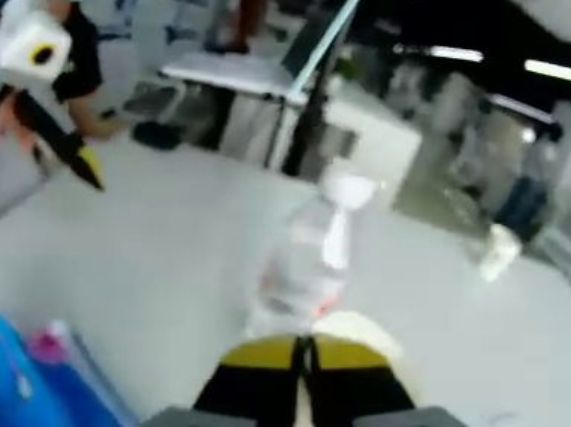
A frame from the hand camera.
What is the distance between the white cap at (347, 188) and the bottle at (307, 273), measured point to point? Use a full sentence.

The straight-line distance between the white cap at (347, 188) and the bottle at (307, 273) is 6.0 centimetres.

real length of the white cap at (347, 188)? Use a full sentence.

In the real world, the longest dimension of the white cap at (347, 188) is about 3.1 centimetres.

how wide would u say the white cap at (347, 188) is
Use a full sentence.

The white cap at (347, 188) is approximately 2.1 centimetres in width.

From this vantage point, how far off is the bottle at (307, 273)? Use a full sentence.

The distance between the lens and the bottle at (307, 273) is 19.7 centimetres.

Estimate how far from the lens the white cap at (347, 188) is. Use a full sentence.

Measured from the camera, the white cap at (347, 188) is 18.5 centimetres away.

